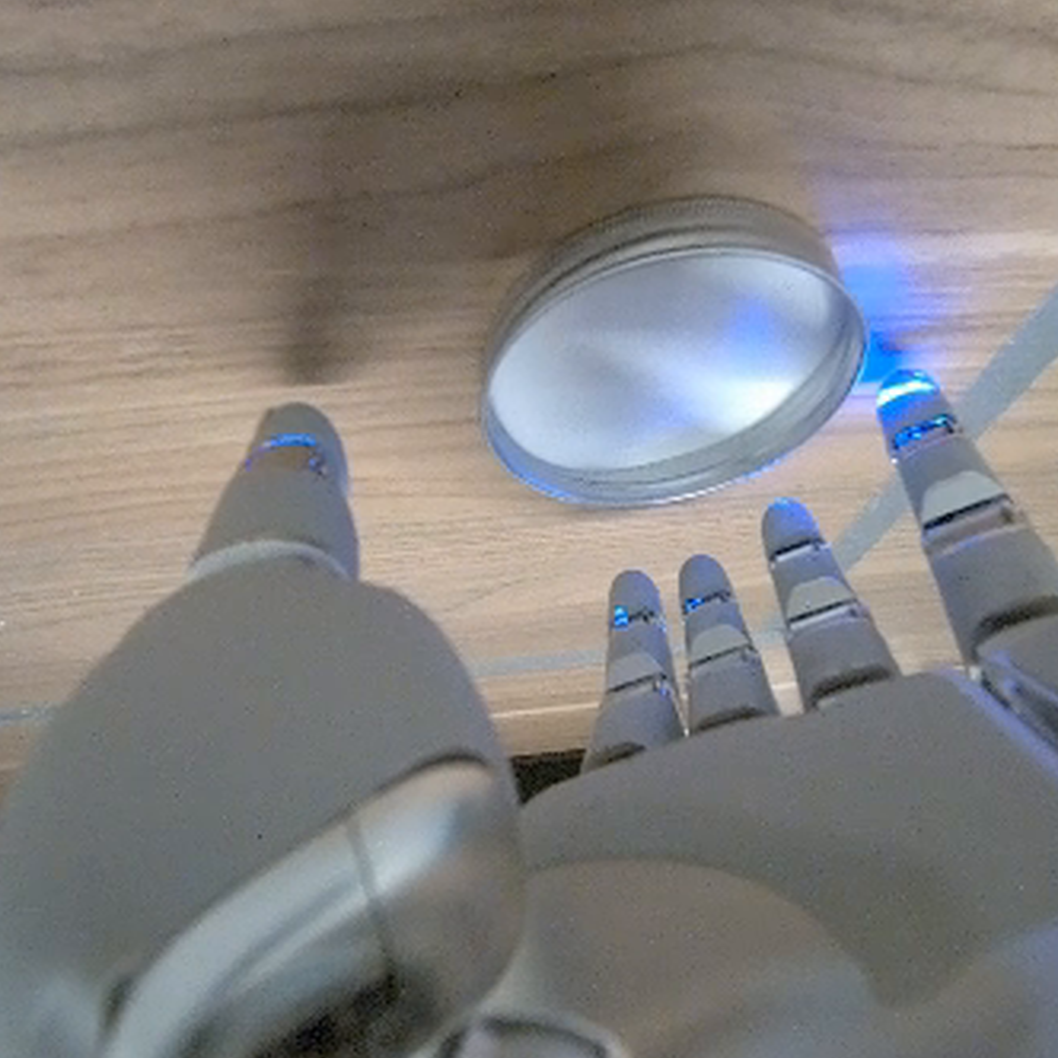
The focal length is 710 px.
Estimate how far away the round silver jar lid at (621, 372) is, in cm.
15.0
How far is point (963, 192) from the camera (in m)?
0.137
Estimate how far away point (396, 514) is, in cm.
21.8
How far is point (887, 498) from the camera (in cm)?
24.6
